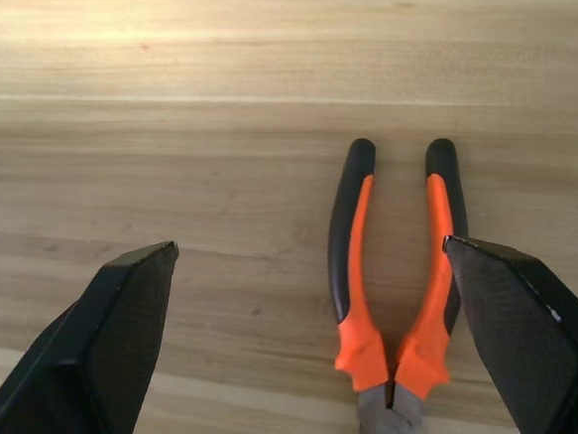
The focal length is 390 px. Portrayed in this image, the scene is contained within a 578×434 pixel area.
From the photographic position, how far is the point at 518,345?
7.5 cm

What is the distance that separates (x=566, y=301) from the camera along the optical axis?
6.8 centimetres

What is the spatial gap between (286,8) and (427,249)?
15.2 centimetres

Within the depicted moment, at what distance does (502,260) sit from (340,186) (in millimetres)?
98

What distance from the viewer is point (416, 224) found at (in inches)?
6.88

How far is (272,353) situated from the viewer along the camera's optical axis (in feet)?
0.565

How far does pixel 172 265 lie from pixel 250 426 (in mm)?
102

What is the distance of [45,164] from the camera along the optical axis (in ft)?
0.706

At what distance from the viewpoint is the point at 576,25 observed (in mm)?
195

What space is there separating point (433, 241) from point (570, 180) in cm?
7.0

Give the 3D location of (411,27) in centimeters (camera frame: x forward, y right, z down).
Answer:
(20.6, 6.4, -9.9)

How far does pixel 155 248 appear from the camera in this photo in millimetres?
94

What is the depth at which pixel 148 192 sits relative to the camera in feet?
0.660

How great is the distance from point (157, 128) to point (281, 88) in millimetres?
70

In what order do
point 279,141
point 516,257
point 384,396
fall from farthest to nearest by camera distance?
point 279,141 > point 384,396 > point 516,257

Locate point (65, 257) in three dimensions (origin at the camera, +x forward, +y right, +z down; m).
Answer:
(0.199, -0.116, 0.021)

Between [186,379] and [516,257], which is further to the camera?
[186,379]

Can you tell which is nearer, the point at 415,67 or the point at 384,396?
the point at 384,396

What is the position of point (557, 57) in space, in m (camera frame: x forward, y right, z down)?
(0.192, 0.130, -0.077)

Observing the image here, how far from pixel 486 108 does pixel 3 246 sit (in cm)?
25.9

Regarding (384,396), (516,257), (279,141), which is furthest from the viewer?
(279,141)

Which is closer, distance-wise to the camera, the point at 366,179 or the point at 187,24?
the point at 366,179

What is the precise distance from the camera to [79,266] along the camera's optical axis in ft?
0.645
